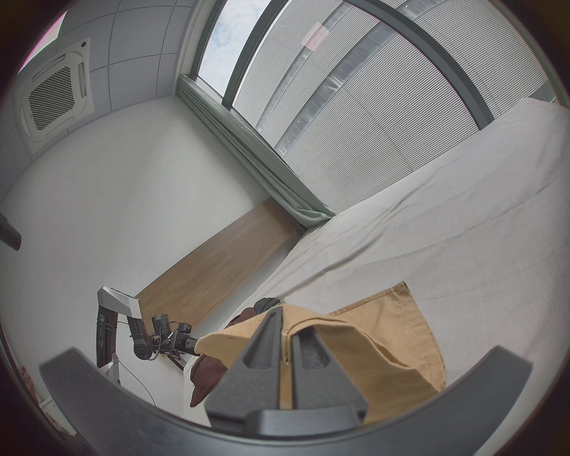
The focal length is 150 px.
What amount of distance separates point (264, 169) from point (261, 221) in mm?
443

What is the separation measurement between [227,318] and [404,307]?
98.9 centimetres

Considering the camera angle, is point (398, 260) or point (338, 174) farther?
point (338, 174)

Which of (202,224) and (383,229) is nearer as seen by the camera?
(383,229)

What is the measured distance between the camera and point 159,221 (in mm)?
924

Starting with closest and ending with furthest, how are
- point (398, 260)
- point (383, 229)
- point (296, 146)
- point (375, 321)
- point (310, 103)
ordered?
1. point (375, 321)
2. point (398, 260)
3. point (383, 229)
4. point (310, 103)
5. point (296, 146)

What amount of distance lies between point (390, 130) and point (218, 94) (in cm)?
178.1

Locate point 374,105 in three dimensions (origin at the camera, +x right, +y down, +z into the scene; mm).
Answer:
(564, -767, 713)

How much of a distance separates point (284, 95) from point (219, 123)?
689 mm

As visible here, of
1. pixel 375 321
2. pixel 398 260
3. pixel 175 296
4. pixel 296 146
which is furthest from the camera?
pixel 296 146

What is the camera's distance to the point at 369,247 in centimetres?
48.5

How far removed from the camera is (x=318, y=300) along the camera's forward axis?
0.447m

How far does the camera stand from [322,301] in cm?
42.9

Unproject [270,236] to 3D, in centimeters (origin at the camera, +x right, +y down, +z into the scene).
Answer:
(-11.3, 6.5, 126.3)

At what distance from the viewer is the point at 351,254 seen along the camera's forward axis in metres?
0.535

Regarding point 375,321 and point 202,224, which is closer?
point 375,321

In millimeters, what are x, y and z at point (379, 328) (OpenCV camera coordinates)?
(166, 174, 212)

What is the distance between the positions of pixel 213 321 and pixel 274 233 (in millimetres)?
801

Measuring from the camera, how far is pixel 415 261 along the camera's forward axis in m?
0.284

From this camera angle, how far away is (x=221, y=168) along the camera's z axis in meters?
1.321

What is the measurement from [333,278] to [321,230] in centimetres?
65.0

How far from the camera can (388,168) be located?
0.882 meters

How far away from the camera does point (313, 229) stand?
1284mm
